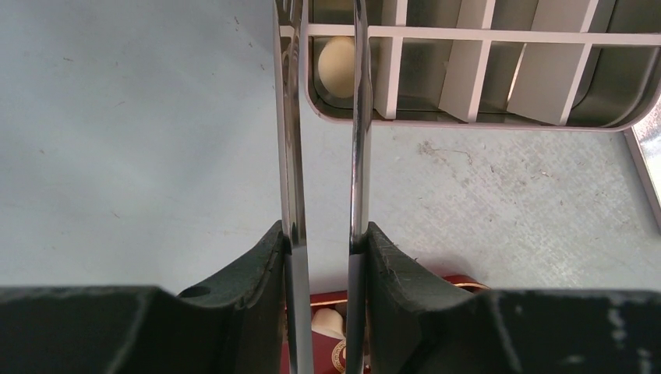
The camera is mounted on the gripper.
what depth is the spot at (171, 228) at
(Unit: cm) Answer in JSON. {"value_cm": 27.3}
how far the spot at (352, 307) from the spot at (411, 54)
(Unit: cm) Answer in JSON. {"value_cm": 16.6}
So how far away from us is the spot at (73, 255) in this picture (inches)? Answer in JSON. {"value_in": 11.2}
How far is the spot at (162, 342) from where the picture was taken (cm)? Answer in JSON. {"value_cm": 4.1}
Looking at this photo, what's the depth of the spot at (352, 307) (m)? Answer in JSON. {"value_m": 0.121}
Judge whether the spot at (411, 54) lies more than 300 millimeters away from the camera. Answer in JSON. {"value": false}
